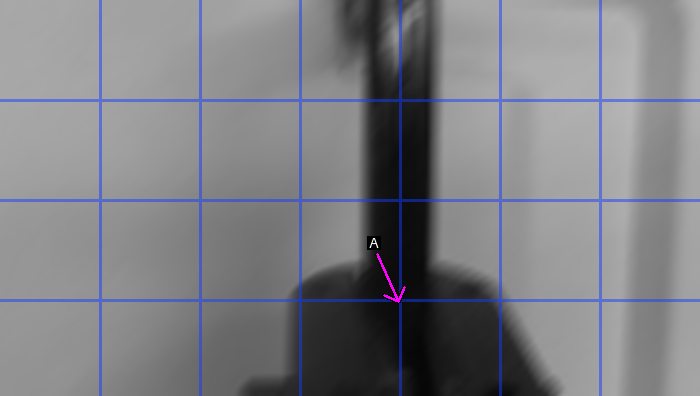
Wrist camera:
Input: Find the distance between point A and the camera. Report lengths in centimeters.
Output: 9.5 cm
